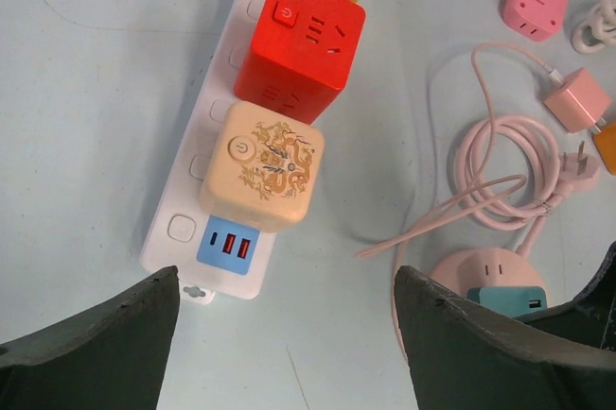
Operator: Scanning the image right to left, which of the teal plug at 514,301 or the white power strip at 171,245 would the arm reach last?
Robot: the white power strip
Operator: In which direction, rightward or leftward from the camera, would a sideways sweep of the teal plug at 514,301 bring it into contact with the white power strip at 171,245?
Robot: leftward
